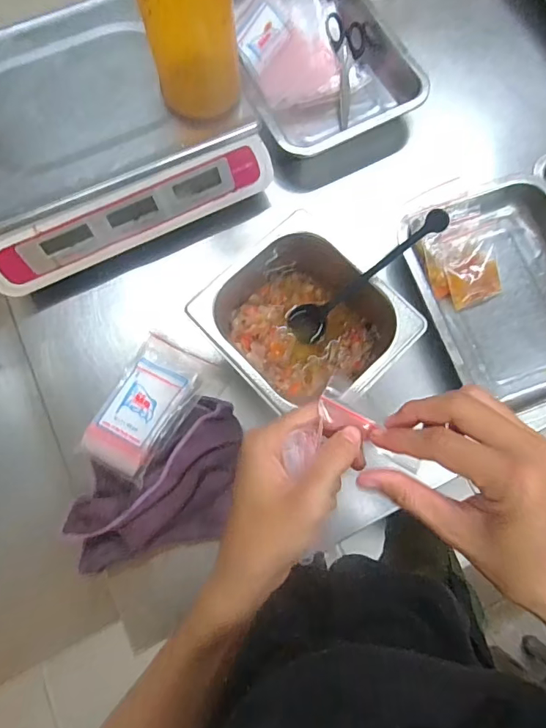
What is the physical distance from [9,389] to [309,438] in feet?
1.522

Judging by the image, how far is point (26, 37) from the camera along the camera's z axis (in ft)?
1.675

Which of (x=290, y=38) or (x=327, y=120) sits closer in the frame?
(x=290, y=38)

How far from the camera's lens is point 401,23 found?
0.637 meters

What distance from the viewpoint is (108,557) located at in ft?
1.573

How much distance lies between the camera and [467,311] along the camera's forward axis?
545 mm

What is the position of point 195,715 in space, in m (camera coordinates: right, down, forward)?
(-0.044, 0.199, 0.284)

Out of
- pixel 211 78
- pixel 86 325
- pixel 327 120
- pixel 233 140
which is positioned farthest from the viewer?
pixel 327 120

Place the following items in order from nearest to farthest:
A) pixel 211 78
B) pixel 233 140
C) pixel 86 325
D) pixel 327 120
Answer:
pixel 211 78
pixel 233 140
pixel 86 325
pixel 327 120

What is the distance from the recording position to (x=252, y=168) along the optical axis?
52.5 centimetres

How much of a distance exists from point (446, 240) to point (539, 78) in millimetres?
309

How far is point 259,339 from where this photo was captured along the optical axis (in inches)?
19.70

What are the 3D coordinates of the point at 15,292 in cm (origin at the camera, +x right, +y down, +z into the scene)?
(-27.9, -7.9, 52.5)

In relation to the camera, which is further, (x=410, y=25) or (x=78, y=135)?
(x=410, y=25)

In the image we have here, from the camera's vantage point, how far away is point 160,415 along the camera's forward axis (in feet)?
1.629

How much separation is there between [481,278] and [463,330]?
0.062 metres

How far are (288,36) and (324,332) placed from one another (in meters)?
0.358

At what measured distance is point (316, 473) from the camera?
262mm

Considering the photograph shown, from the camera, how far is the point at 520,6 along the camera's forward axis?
24.42 inches

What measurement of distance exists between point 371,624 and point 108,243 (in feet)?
1.679

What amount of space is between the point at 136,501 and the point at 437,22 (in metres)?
0.732

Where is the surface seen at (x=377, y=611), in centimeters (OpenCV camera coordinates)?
(11.7, 27.5, 54.5)

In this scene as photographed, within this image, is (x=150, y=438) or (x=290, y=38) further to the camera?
(x=290, y=38)
